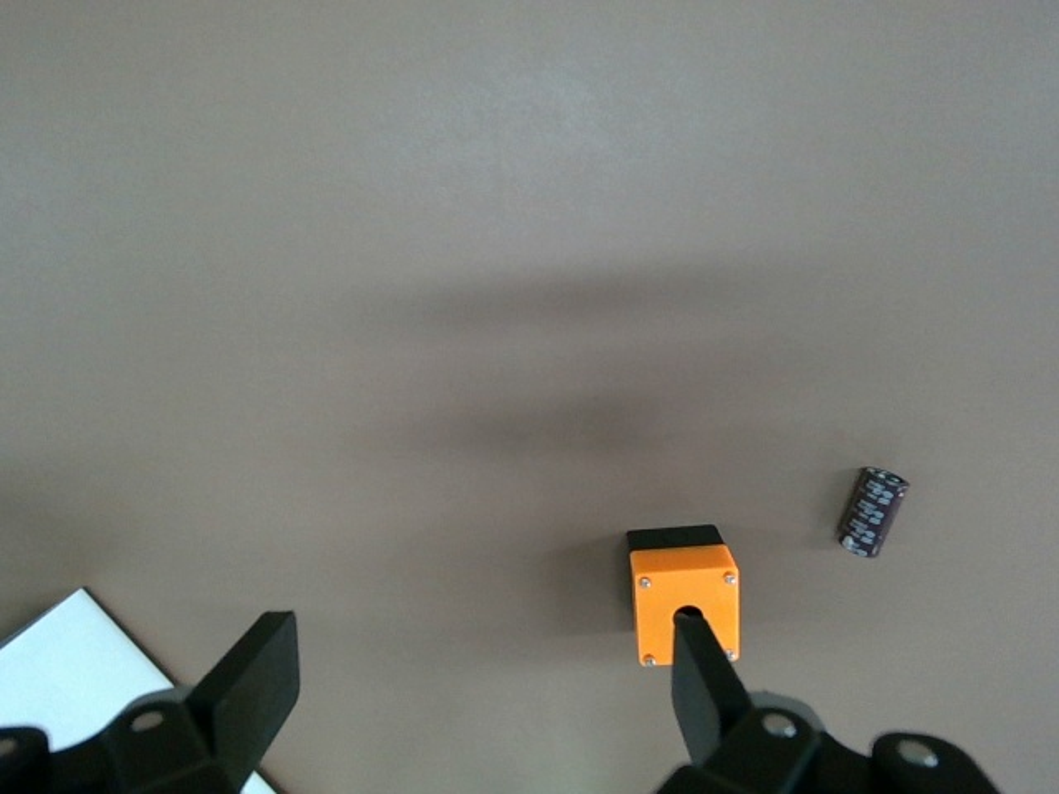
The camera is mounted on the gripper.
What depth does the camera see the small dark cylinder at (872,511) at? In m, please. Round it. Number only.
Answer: 0.47
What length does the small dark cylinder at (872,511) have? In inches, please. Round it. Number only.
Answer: 3
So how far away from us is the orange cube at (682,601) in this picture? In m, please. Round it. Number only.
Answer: 0.45
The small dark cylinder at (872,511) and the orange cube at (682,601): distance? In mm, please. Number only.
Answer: 157
